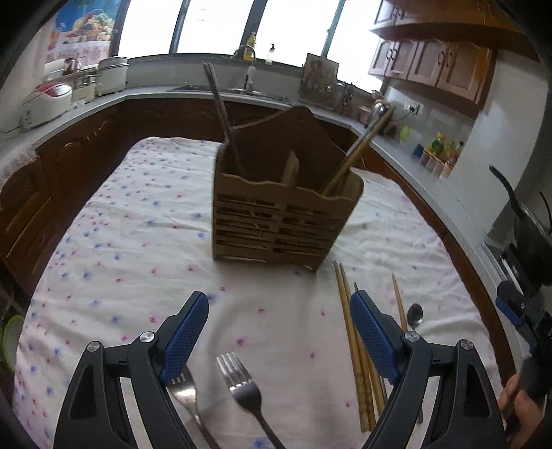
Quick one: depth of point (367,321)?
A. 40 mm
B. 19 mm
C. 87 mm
C.
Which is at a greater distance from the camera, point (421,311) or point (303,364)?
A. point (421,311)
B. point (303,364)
A.
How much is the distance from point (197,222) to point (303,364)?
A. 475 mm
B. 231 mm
B.
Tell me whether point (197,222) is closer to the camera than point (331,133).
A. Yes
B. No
A.
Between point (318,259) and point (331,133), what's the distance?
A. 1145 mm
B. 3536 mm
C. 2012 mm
A.
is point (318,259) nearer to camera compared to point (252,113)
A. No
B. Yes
B.
